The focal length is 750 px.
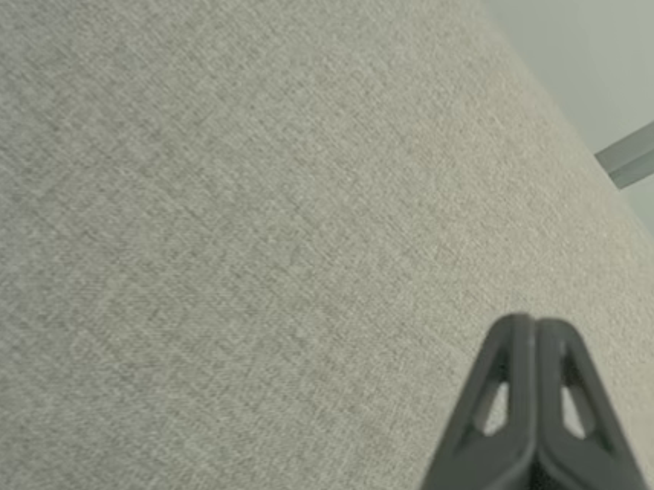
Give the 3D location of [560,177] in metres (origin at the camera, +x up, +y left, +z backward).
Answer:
(0.035, -0.117, -0.365)

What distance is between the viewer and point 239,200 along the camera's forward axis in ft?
0.700

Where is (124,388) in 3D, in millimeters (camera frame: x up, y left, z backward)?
(-31, 42, -173)

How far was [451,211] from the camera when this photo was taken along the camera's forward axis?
0.916 feet

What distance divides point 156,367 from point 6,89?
2.70 inches

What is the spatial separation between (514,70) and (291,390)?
10.11 inches

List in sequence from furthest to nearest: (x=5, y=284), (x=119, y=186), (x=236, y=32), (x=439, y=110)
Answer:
(x=439, y=110) → (x=236, y=32) → (x=119, y=186) → (x=5, y=284)

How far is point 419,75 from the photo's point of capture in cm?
30.9

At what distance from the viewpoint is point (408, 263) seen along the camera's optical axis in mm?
250

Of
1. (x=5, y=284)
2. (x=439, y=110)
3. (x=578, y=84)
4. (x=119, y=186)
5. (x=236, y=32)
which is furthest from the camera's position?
(x=578, y=84)

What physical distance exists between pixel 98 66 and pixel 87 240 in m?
0.048

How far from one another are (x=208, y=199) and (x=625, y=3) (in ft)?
1.977

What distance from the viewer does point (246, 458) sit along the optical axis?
18.3 centimetres

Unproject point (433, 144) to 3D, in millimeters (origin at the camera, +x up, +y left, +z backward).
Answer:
(39, -41, -291)

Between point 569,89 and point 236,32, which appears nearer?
point 236,32

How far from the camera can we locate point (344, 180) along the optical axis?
0.246m

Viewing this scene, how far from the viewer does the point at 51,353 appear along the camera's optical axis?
167 mm

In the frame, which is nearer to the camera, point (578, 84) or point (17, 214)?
point (17, 214)

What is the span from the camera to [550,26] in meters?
0.711

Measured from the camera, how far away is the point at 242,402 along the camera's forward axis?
18.8cm

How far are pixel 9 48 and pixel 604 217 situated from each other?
295 millimetres

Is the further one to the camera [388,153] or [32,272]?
[388,153]

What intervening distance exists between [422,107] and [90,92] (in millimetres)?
137
